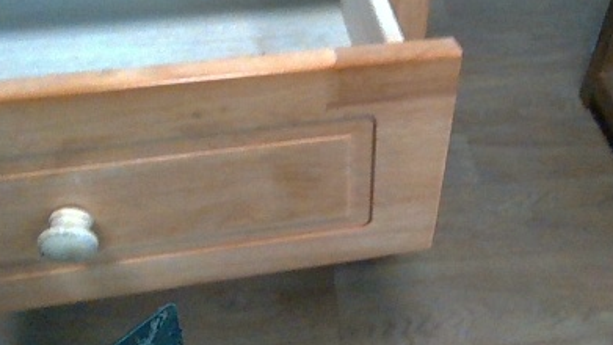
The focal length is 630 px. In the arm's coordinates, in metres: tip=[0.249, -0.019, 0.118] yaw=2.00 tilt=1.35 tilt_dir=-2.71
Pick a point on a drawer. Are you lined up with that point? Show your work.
Drawer: at (190, 71)
Where the gripper would land if lowered vertically: below the image
Gap right in the image ≈ -0.084 m
Gap up in the image ≈ 0.158 m
Image right, in the arm's axes = (cos(yaw), sin(yaw)) = (cos(2.00), sin(2.00)) = (-0.416, 0.909)
Image up, in the arm's axes = (-sin(yaw), cos(yaw)) = (-0.909, -0.416)
Move = gap right * image right + gap up * image up = -0.084 * (-0.416, 0.909) + 0.158 * (-0.909, -0.416) = (-0.109, -0.142) m
New position = tip + move = (0.249, -0.019) + (-0.109, -0.142) = (0.140, -0.161) m
Length of the move = sqrt((-0.109)^2 + (-0.142)^2) = 0.179 m
Lined up (within 0.02 m)? 0.179 >= 0.02, so no
